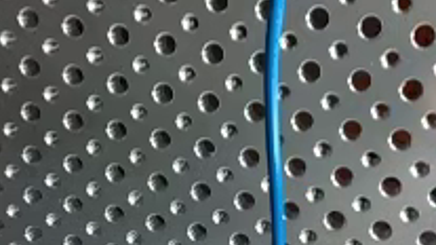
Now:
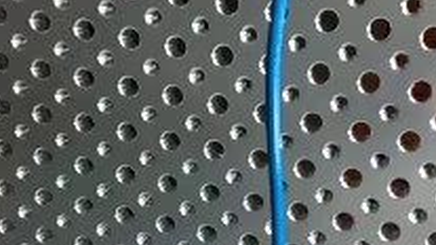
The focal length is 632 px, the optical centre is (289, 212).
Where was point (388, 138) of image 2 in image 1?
[379, 136]
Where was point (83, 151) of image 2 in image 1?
[72, 149]
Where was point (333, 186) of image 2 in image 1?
[324, 185]
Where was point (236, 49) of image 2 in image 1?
[226, 47]
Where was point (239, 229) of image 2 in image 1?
[230, 227]
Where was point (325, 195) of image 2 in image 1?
[316, 193]
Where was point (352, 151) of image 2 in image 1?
[343, 149]
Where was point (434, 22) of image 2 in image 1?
[425, 19]
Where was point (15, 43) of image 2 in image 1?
[4, 40]
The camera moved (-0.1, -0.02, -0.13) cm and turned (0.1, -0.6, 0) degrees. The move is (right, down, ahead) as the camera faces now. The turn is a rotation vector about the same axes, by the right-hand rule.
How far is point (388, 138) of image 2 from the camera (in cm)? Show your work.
Same point in image 1: (379, 136)
Lens distortion: small
Corrected for the turn = (379, 136) rotated by (-0.1, 0.6, 0) degrees = (386, 137)
Disparity in x = 386 - 388 = -2 px, too small to triangulate
Depth: about 25.4 cm
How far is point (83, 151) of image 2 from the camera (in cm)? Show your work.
Same point in image 1: (72, 149)
Lens distortion: small
Corrected for the turn = (72, 149) rotated by (-0.1, 0.6, 0) degrees = (79, 150)
Disparity in x = 79 - 83 = -4 px, too small to triangulate
Depth: about 28.5 cm
